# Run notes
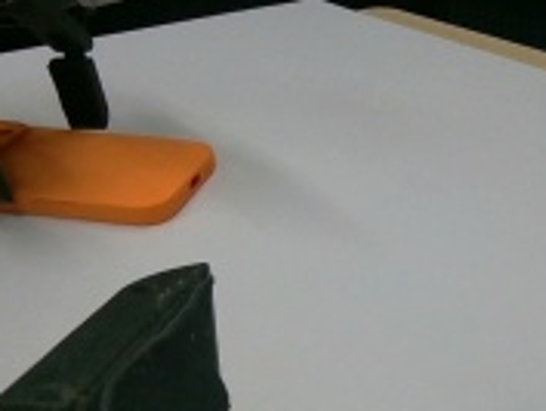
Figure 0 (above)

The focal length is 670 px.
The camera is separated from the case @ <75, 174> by 36.1 cm.
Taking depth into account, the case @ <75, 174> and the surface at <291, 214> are 10.9 cm apart.
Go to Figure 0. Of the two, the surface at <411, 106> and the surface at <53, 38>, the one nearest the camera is the surface at <53, 38>.
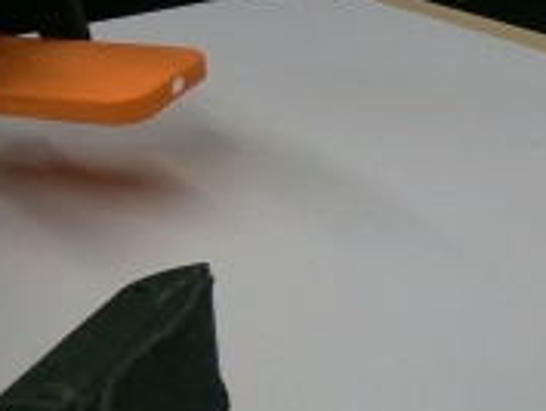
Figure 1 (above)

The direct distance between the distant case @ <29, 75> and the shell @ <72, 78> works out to 1.9 cm.
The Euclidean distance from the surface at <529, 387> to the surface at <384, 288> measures 7.3 cm.
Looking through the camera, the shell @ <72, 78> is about 31.4 cm away.
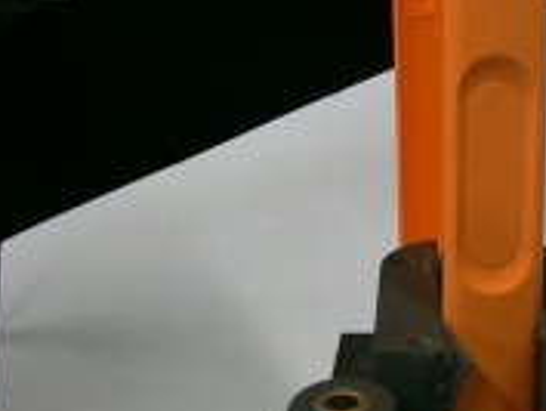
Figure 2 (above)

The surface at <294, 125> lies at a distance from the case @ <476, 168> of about 41.3 cm.
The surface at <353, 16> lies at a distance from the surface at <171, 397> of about 75.6 cm.
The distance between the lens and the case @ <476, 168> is 7.6 cm.
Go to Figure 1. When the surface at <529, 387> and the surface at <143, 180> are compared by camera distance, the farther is the surface at <143, 180>.
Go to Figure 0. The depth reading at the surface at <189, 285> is 9.0 cm.
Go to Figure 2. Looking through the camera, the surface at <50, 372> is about 32.7 cm away.
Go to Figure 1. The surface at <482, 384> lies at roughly 21.4 cm from the camera.
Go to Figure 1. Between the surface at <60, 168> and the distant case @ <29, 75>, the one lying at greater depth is the surface at <60, 168>.
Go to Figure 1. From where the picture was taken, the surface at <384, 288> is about 26.4 cm away.
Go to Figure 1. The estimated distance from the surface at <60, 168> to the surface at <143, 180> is 4.7 cm.
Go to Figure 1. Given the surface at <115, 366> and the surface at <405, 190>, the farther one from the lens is the surface at <405, 190>.
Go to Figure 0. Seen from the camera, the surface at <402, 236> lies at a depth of 31.1 cm.
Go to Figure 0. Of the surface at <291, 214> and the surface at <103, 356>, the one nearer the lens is the surface at <103, 356>.
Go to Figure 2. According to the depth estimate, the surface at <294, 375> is 25.8 cm from the camera.
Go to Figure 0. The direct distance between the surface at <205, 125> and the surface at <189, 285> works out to 35.1 cm.
